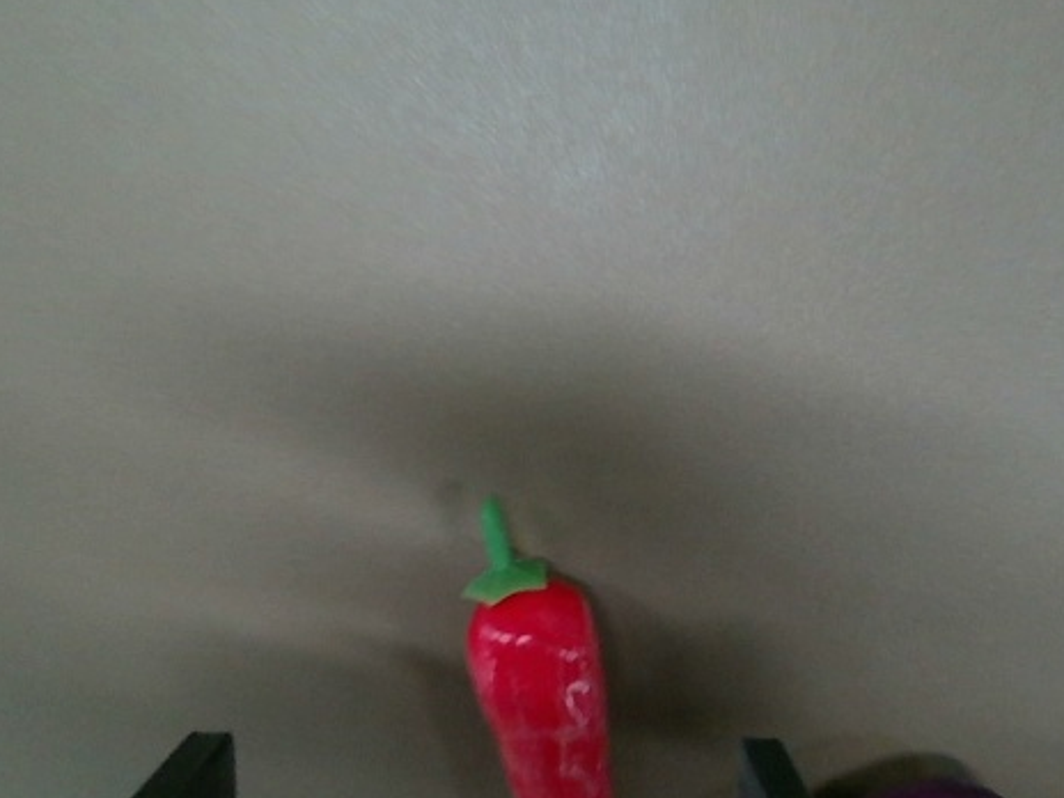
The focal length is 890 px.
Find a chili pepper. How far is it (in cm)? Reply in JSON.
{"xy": [542, 769], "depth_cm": 21.3}
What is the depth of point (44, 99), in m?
0.202
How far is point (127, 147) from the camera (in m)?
0.204
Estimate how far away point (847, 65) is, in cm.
19.8
